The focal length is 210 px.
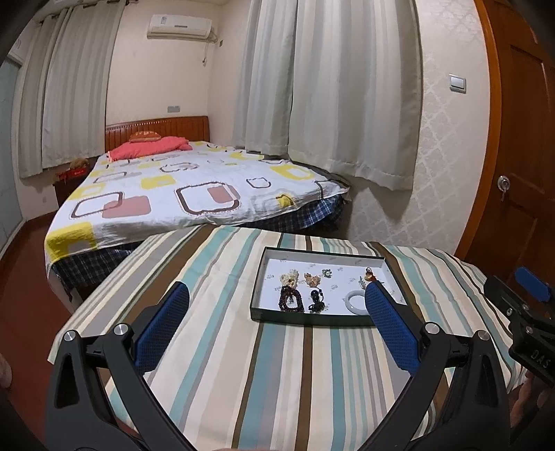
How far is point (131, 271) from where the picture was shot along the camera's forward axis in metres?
0.436

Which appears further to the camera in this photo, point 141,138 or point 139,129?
point 139,129

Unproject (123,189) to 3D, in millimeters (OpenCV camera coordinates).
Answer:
(-706, -157, 783)

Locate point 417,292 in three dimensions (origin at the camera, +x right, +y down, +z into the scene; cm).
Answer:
(35.3, 17.4, 43.8)

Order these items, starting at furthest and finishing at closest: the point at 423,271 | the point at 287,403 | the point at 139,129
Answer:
the point at 139,129 → the point at 423,271 → the point at 287,403

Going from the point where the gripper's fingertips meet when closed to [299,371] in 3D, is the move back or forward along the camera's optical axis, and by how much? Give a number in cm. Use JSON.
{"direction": "forward", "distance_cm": 14.5}

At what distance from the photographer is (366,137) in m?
0.990

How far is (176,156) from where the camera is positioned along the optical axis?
5.252ft

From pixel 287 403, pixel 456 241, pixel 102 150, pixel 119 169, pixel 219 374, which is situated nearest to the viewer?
pixel 287 403

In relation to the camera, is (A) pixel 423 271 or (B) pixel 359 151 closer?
(A) pixel 423 271

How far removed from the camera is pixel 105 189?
2.495 ft

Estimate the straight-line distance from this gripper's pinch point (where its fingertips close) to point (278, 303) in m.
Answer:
0.305

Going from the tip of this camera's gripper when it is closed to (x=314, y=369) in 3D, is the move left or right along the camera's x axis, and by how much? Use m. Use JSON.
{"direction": "right", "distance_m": 0.058}

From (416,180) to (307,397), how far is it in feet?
3.357

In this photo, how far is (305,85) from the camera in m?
1.108

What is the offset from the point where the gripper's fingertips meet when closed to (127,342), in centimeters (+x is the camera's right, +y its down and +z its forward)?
(-5.7, 1.0, -7.3)

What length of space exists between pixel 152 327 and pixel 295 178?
1.127 meters

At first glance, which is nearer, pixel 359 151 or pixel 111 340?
pixel 111 340

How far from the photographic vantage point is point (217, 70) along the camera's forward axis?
215.5cm

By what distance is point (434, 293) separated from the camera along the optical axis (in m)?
0.432

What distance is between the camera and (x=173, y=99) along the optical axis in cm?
214.0

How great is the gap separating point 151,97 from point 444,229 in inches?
119.84

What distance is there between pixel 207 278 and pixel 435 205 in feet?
3.339

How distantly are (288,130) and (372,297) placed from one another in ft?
4.930

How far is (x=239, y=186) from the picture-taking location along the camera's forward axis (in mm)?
963

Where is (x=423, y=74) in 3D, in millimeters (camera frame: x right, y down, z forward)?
(703, -725, 660)
